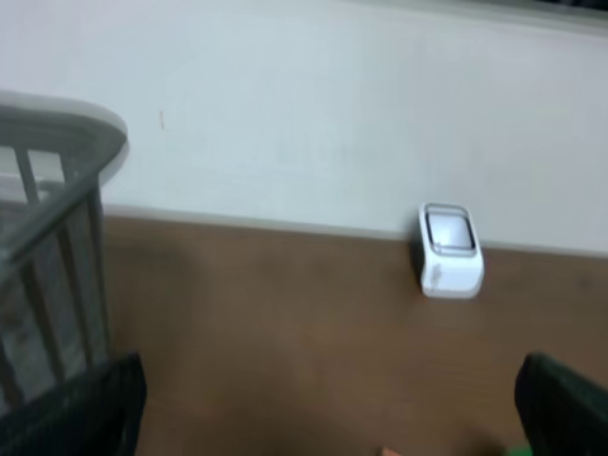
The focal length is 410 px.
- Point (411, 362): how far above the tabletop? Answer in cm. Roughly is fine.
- Its height is 0 centimeters.
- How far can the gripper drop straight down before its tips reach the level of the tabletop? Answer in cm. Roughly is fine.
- I'd estimate 32 centimeters.
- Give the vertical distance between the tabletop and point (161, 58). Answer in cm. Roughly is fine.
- It's 24 centimeters up.
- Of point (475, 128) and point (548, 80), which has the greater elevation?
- It's point (548, 80).
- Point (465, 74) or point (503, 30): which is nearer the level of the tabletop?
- Point (465, 74) is lower.
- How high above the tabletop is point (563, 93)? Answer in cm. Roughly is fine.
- Its height is 27 centimeters.
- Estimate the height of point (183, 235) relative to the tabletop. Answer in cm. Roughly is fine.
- It's 0 centimeters up.
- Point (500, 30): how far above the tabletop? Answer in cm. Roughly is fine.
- Its height is 33 centimeters.
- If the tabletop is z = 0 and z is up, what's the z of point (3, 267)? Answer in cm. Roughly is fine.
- Its height is 27 centimeters.
